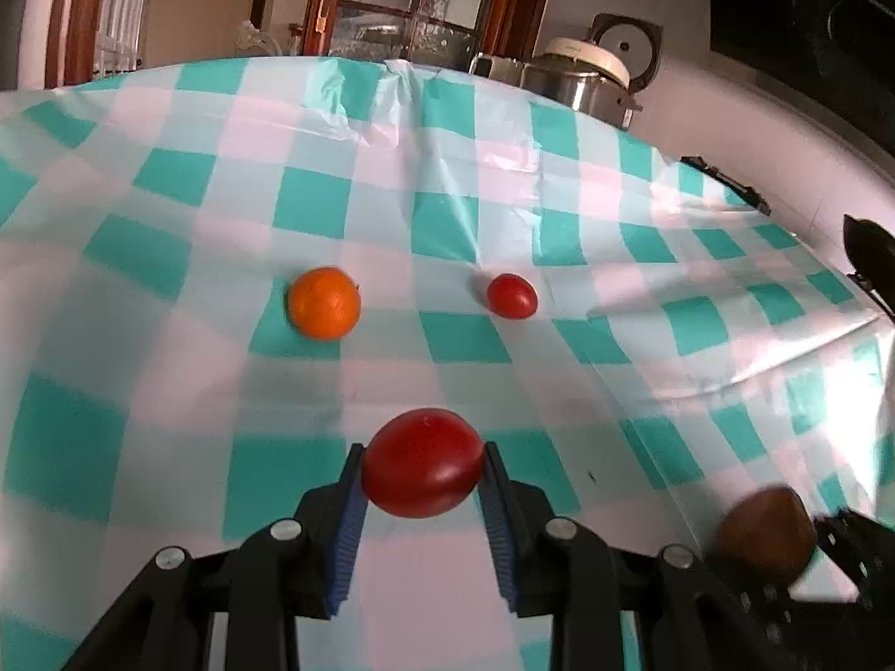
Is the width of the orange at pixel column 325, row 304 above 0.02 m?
yes
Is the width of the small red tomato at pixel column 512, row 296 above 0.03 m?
yes
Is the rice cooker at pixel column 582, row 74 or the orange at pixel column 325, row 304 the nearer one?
the orange
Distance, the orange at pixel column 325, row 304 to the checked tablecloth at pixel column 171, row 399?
0.101 m
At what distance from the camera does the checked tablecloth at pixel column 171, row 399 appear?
0.169 m
